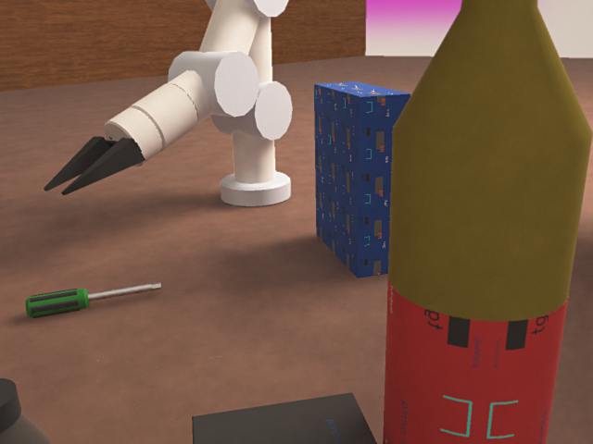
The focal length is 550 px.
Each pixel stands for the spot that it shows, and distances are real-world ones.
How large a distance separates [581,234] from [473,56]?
0.63 meters

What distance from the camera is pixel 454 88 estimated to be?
231 millimetres

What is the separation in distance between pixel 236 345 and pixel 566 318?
32.6 cm

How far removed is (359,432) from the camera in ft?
1.01

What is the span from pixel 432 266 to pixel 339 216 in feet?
1.43

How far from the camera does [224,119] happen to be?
0.90m

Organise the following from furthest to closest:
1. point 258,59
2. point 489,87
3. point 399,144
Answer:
point 258,59
point 399,144
point 489,87

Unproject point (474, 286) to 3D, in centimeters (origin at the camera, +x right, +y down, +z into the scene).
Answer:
(7.8, 2.8, 24.1)

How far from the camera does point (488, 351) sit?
0.25 meters

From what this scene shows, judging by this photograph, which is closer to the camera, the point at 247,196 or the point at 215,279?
the point at 215,279

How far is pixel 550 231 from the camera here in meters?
0.23

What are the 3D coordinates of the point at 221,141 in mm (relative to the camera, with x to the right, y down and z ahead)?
(-197, -212, 1463)

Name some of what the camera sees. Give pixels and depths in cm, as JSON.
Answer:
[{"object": "screwdriver", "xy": [76, 299], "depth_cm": 58.1}, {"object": "box", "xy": [355, 171], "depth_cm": 61.4}]

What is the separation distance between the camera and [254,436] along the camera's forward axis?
30.9cm

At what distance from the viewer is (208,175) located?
1.13m

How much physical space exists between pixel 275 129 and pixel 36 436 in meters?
0.68

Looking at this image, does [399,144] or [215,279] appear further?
[215,279]

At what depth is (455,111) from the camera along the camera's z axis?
0.750 ft
